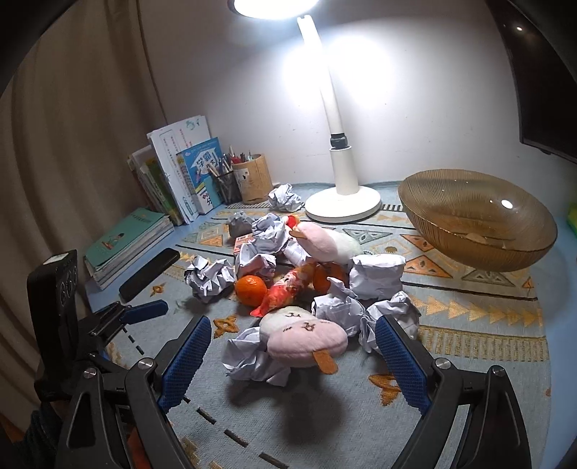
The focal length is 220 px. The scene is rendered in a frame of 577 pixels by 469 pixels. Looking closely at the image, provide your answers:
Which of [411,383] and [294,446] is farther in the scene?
[294,446]

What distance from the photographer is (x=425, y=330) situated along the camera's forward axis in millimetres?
185

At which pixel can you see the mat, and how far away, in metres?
[325, 415], 0.149 metres

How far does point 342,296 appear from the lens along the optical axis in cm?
20.4

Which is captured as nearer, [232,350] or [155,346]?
[232,350]

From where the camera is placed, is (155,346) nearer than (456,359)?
No

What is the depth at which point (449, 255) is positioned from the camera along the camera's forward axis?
215 millimetres

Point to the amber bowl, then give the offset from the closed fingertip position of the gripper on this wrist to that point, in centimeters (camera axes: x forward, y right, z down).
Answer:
[476, 220], offset (15.4, 32.1, -9.8)

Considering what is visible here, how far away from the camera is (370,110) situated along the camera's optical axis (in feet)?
1.236

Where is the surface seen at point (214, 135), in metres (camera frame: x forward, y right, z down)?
(0.617, -0.251, -0.393)

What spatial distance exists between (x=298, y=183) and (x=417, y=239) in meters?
0.376

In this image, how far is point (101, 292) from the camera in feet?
1.390

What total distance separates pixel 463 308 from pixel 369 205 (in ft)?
0.843

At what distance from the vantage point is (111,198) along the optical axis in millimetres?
579

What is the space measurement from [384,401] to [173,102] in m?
0.984

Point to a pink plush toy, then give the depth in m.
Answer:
[305,337], 0.122 m

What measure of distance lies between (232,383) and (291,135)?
0.539 metres

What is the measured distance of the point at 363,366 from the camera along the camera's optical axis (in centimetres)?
17.8

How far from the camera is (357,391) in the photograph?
0.159 metres

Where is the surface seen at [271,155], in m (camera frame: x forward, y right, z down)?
(0.573, -0.056, -0.279)
